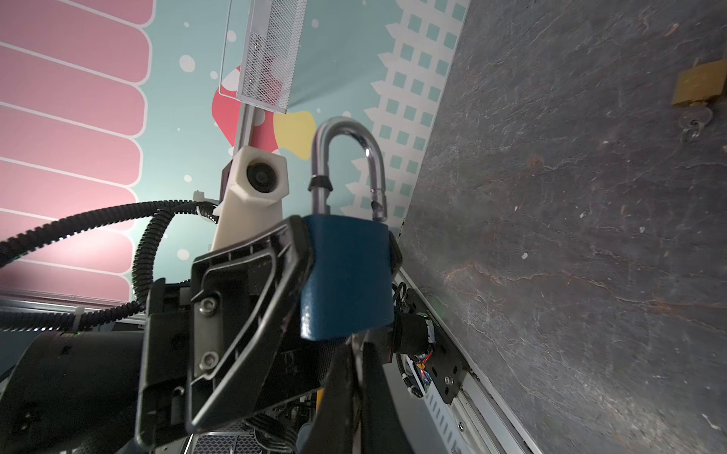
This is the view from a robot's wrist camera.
1. When you look at this picture and think about how far things are from the camera, which would you say is nearer, pixel column 237, row 291 or pixel column 435, row 123?
pixel column 237, row 291
2. When you look at this picture and think about how far things are from the camera, which would you say is nearer, pixel column 90, row 101 or pixel column 630, row 346?
pixel column 630, row 346
3. When you look at this picture and think about how far things are from the camera, which would you say is nearer, pixel column 258, row 118 or pixel column 446, row 333?
pixel column 446, row 333
